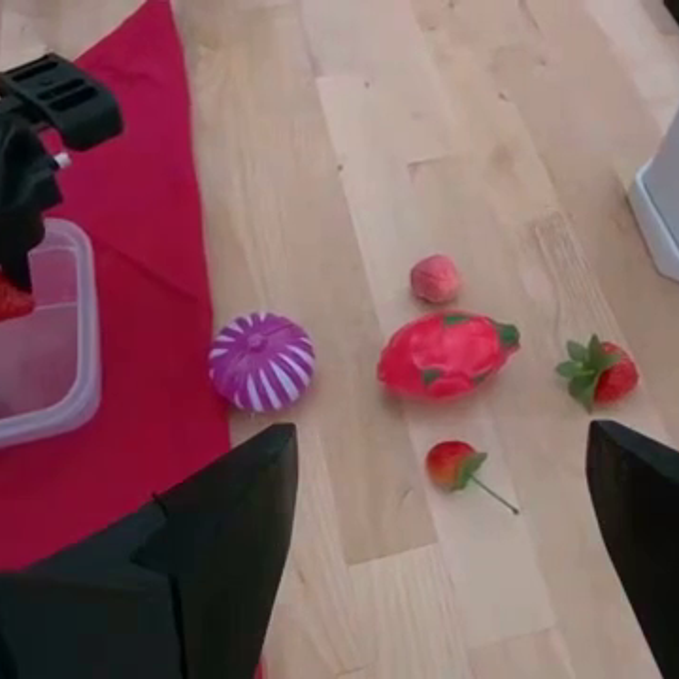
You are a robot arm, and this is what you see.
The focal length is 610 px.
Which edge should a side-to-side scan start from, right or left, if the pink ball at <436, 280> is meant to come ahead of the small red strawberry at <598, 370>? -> left
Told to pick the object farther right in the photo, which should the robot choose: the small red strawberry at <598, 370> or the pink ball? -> the small red strawberry
